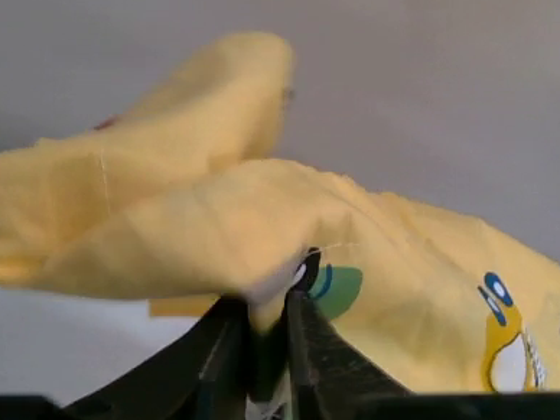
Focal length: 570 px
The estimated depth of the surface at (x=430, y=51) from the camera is 37 centimeters.
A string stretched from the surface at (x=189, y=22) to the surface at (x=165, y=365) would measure 32 centimeters.
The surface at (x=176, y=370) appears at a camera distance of 9 centimeters.
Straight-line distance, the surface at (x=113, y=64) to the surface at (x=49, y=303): 22 centimeters.
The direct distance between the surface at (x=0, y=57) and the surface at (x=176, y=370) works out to 40 centimeters.
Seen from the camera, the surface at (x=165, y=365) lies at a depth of 9 centimeters.
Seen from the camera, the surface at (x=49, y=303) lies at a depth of 50 centimeters.
